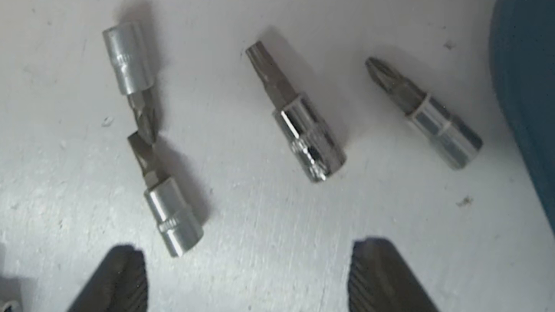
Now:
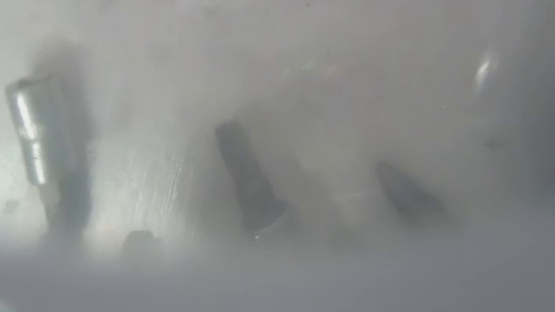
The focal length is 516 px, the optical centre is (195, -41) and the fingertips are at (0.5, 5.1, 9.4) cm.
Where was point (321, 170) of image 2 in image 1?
[328, 70]
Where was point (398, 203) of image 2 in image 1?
[385, 87]
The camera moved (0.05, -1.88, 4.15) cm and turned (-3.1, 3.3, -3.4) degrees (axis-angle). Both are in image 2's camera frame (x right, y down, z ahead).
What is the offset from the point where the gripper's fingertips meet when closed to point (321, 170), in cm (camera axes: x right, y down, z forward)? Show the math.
Match in image 1: (328, 70)
Lens distortion: small
With the camera's turn undone = (328, 70) rotated by (3.1, -3.3, 3.4) degrees = (290, 47)
Shift in y = 47 − 170 = -123 px
Pixels from centre = 47 − (-41) = 88 px
Depth = (focal length × move down − pixels from centre × move ahead) ÷ shift = (516 × (-1.88) − 88 × 4.15) ÷ (-123) = (-970.08 − 365.2) ÷ (-123) = -1335.28 ÷ (-123) = 10.9 cm
Right of the camera ≈ 2.7 cm
Down from the camera ≈ 4.2 cm
Offset = (right, down, depth) − fingertips = (2.7, 4.2, 10.9) − (0.5, 5.1, 9.4) = (2.2, -0.9, 1.5) cm
Between the fingers? no
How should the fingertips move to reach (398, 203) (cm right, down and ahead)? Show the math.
Match in image 1: (385, 87)
Lens distortion: small
With the camera's turn undone = (385, 87) rotated by (3.1, -3.3, 3.4) degrees = (343, 65)
Shift in y = 65 − 203 = -138 px
Pixels from centre = 65 − (-41) = 106 px
Depth = (focal length × move down − pixels from centre × move ahead) ÷ shift = (516 × (-1.88) − 106 × 4.15) ÷ (-138) = (-970.08 − 439.9) ÷ (-138) = -1409.98 ÷ (-138) = 10.2 cm
Right of the camera ≈ 4.0 cm
Down from the camera ≈ 4.5 cm
Offset = (right, down, depth) − fingertips = (4.0, 4.5, 10.2) − (0.5, 5.1, 9.4) = (3.5, -0.6, 0.8) cm
Between the fingers? maybe
